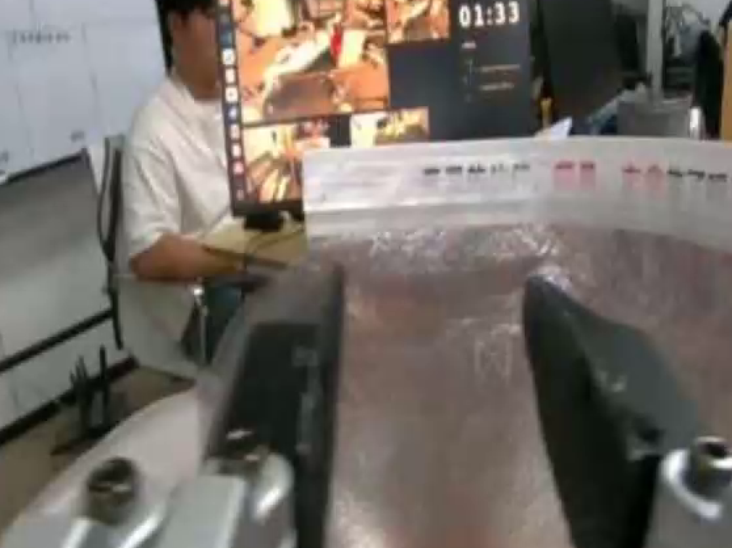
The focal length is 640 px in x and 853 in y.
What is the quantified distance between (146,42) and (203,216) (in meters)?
1.314

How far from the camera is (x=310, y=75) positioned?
1.263 metres

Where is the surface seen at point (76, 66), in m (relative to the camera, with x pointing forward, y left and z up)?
(2.675, 1.185, 0.637)

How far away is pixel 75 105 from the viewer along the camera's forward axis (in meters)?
2.674

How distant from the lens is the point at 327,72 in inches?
49.83

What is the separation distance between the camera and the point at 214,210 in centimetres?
190.1

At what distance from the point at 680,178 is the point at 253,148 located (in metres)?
1.083

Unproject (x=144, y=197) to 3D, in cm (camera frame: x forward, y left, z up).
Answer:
(177.0, 60.4, 15.6)

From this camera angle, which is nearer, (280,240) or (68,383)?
(280,240)

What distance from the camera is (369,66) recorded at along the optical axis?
127.1 cm

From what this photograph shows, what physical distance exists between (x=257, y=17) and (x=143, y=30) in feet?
6.120

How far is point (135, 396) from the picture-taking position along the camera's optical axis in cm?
285.6

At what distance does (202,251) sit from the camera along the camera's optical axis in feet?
5.682

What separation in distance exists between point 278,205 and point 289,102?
15.0 cm

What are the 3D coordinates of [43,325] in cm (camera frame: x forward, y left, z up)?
(276.1, 138.7, -16.9)

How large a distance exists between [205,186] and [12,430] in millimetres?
1432

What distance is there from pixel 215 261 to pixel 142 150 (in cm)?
33.0

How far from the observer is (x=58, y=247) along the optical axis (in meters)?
2.777

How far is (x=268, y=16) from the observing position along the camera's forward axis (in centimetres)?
125.9
